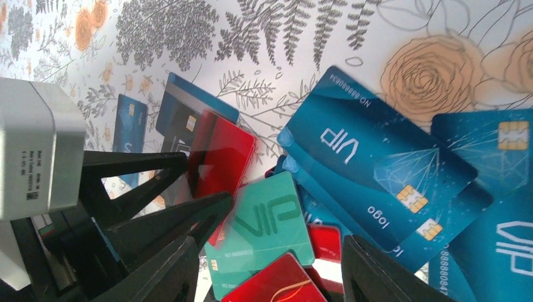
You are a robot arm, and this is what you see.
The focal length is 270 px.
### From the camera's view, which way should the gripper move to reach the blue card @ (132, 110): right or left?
left

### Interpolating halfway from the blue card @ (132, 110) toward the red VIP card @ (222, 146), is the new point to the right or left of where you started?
right

